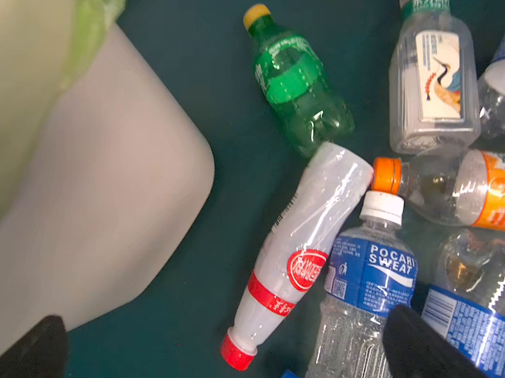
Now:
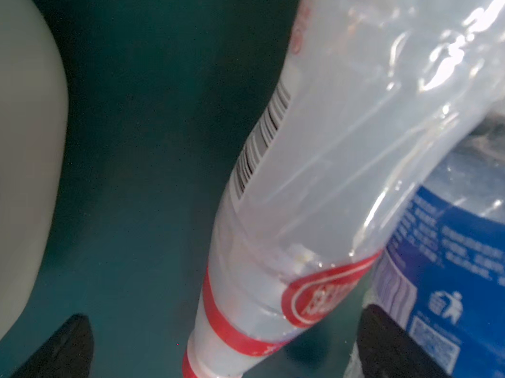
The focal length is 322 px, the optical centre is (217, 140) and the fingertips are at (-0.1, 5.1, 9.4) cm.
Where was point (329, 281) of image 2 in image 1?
[303, 255]
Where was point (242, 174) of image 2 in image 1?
[278, 220]
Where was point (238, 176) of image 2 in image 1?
[276, 221]
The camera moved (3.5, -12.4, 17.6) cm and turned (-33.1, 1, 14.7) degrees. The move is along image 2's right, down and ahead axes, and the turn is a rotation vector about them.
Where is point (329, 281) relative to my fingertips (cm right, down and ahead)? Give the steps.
Match in image 1: (303, 255)
Lens distortion: small
Corrected for the turn = (303, 255) rotated by (33.1, -1, -14.7) degrees = (298, 40)
Parallax in y = 40 - 281 = -241 px
Pixels from centre = 40 - 140 = -100 px
Depth = (focal length * move down - pixels from centre * move ahead) / parallax = (322 * (-12.4) - (-100) * 17.6) / (-241) = (-3992.8 - (-1760)) / (-241) = -2232.8 / (-241) = 9.3 cm
Right of the camera ~ 3.2 cm
Down from the camera ~ 3.8 cm
Offset = (right, down, depth) - fingertips = (3.2, 3.8, 9.3) - (-0.1, 5.1, 9.4) = (3.3, -1.3, -0.1) cm
Is that point where the fingertips would close? maybe
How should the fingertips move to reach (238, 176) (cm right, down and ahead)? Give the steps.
Match in image 1: (276, 221)
Lens distortion: small, but non-square pixels can throw off triangulation
Estimated depth ~ 9.6 cm
Right of the camera = (x - centre x) * depth / focal length = (238 - 217) * 9.6 / 322 = 0.6 cm
Down from the camera = (y - centre y) * depth / focal length = (176 - 140) * 9.6 / 322 = 1.1 cm
Offset = (right, down, depth) - fingertips = (0.6, 1.1, 9.6) - (-0.1, 5.1, 9.4) = (0.7, -4.0, 0.2) cm
Is that point where the fingertips would close? no
